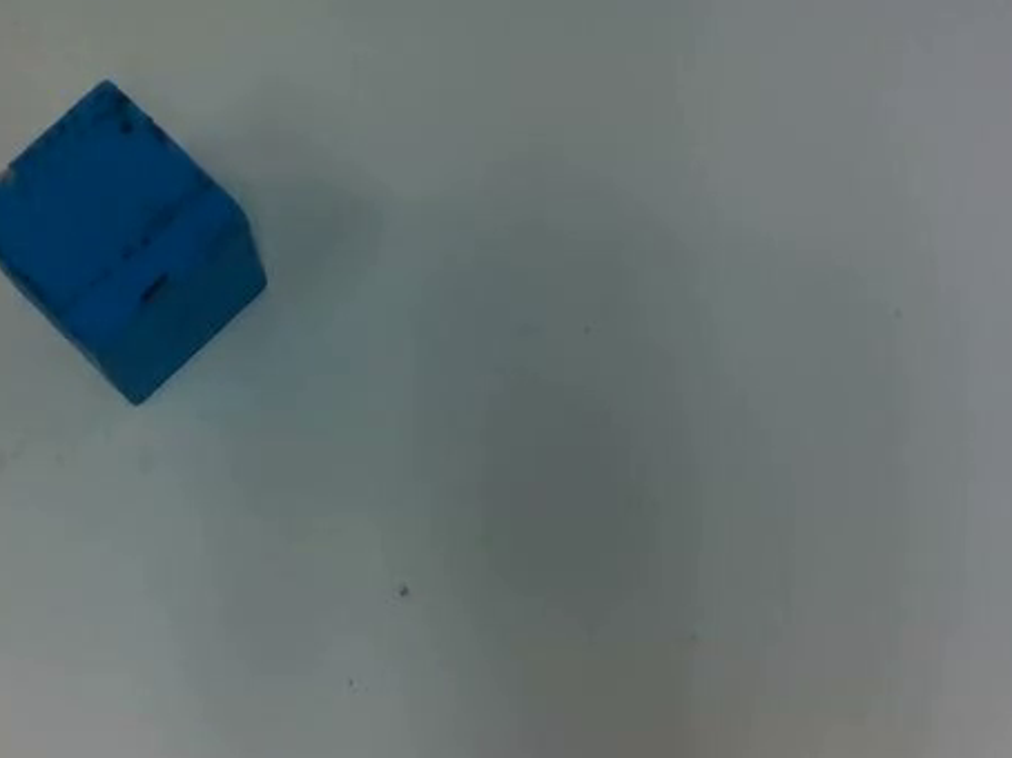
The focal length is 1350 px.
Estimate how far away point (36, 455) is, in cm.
35.7
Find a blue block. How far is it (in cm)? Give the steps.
Position in the image: (114, 239)
Edges: (32, 145), (214, 335)
Apparent size = √((214 − 32)² + (335 − 145)²) = 263 px
Physical size ≈ 6.5 cm
Distance from the camera = focal length × physical size / apparent size = 1350 × 6.5 / 263 = 33.4 cm
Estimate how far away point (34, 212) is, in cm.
31.9
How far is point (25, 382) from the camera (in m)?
0.362
